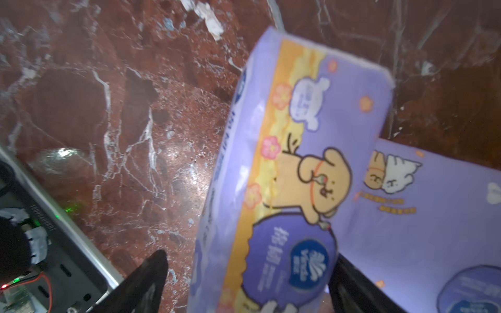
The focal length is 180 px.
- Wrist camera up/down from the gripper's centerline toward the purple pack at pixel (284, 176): up
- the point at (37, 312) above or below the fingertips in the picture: below
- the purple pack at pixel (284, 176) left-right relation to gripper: right
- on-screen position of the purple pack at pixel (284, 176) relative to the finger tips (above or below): above
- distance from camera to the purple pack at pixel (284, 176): 6.1 cm
